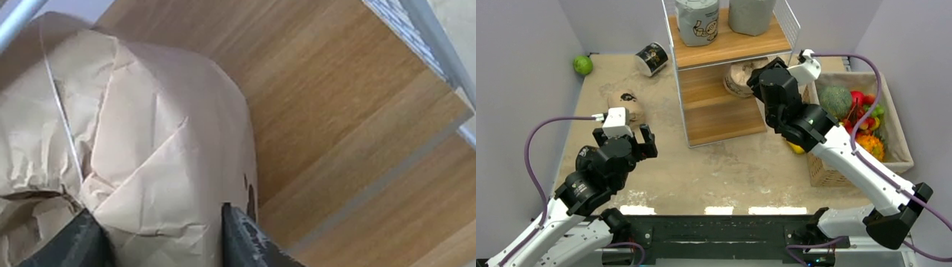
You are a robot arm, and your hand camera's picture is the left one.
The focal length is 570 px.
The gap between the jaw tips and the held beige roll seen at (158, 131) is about 4 cm.
